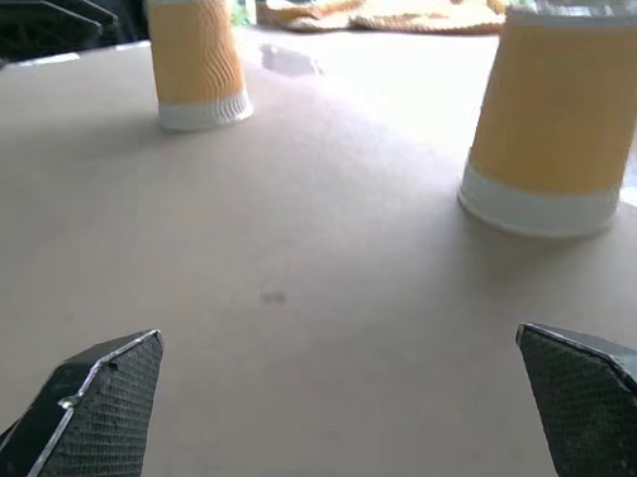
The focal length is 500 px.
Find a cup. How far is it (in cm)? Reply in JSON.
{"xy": [196, 63], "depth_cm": 33.3}
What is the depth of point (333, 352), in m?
0.172
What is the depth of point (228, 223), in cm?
24.8
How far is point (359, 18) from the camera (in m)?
0.594
